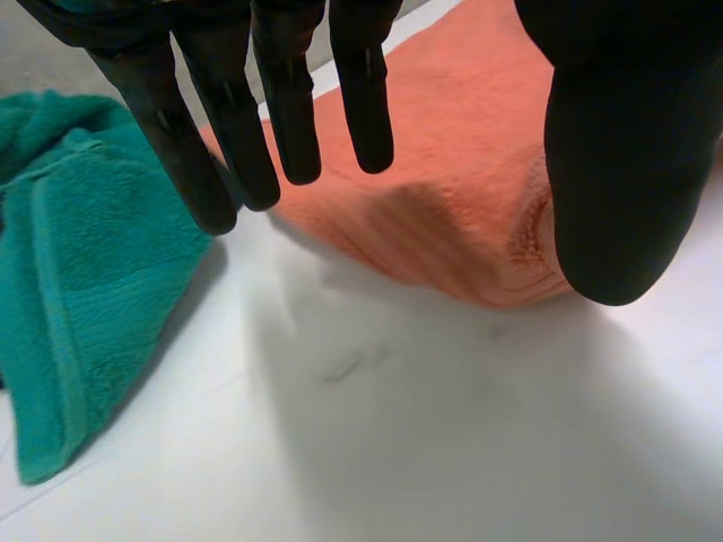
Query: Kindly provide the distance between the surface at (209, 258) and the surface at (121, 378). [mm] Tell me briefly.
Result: Between the surface at (209, 258) and the surface at (121, 378), the distance is 94 millimeters.
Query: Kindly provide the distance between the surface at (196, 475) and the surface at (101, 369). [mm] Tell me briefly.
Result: Between the surface at (196, 475) and the surface at (101, 369), the distance is 77 millimeters.
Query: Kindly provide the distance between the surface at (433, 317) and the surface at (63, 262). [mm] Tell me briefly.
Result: Between the surface at (433, 317) and the surface at (63, 262), the distance is 174 millimeters.
